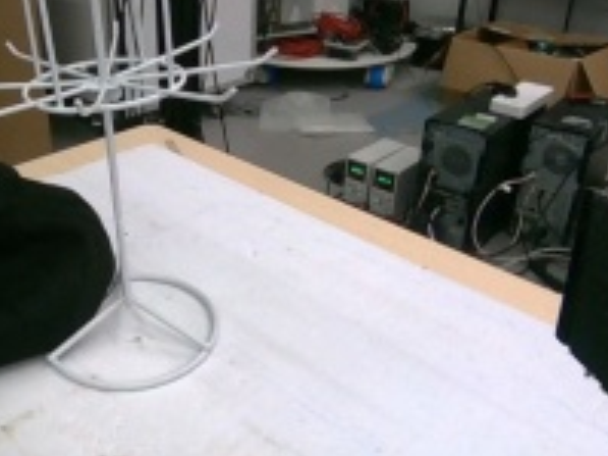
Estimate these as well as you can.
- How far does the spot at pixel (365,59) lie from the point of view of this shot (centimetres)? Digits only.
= 333.8
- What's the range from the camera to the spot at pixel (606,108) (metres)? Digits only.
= 1.985
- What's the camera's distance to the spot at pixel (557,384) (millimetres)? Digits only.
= 494
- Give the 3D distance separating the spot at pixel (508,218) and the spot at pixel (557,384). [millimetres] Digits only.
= 1547
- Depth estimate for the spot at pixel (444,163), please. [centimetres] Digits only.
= 185.9
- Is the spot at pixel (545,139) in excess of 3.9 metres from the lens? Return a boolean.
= False
